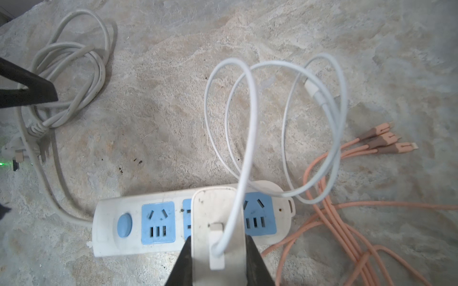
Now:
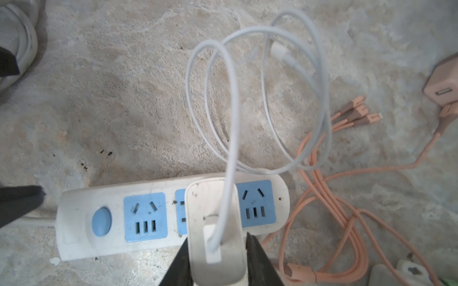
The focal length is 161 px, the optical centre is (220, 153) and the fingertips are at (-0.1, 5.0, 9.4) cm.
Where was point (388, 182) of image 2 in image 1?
[424, 224]
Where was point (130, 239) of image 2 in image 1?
[145, 242]
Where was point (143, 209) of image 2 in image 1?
[156, 216]
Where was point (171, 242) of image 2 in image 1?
[177, 247]
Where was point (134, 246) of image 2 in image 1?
[148, 248]
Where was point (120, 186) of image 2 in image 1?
[139, 195]
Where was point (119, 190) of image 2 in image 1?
[139, 198]
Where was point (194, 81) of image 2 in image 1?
[213, 106]
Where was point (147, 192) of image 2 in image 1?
[160, 201]
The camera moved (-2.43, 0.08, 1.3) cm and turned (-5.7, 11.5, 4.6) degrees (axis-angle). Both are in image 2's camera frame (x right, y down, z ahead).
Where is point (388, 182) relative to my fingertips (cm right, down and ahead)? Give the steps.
Same point in image 1: (424, 224)
Lens distortion: small
With the camera's turn undone = (424, 224) rotated by (5.7, -11.5, -4.6) degrees = (355, 183)
Parallax in x = 355 - 388 = -33 px
Pixels from centre = 355 - 220 = 135 px
Depth = (focal length * move right - pixels from centre * move ahead) / parallax = (161 * (-2.43) - 135 * 1.3) / (-33) = (-391.23 - 175.5) / (-33) = -566.73 / (-33) = 17.2 cm
Right of the camera: about 18.0 cm
Down from the camera: about 2.9 cm
Offset = (right, down, depth) - fingertips = (18.0, 2.9, 17.2) - (-0.1, 5.0, 9.4) = (18.1, -2.1, 7.8) cm
Is that point where the fingertips would close? no
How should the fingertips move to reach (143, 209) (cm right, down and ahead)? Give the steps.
Same point in image 1: (156, 216)
Lens distortion: small
With the camera's turn undone = (156, 216) rotated by (5.7, -11.5, -4.6) degrees = (123, 210)
Parallax in x = 123 - 143 = -20 px
Pixels from centre = 123 - 220 = -97 px
Depth = (focal length * move right - pixels from centre * move ahead) / parallax = (161 * (-2.43) - (-97) * 1.3) / (-20) = (-391.23 - (-126.1)) / (-20) = -265.13 / (-20) = 13.3 cm
Right of the camera: about -6.3 cm
Down from the camera: about 4.3 cm
Offset = (right, down, depth) - fingertips = (-6.3, 4.3, 13.3) - (-0.1, 5.0, 9.4) = (-6.2, -0.7, 3.9) cm
Is that point where the fingertips would close? no
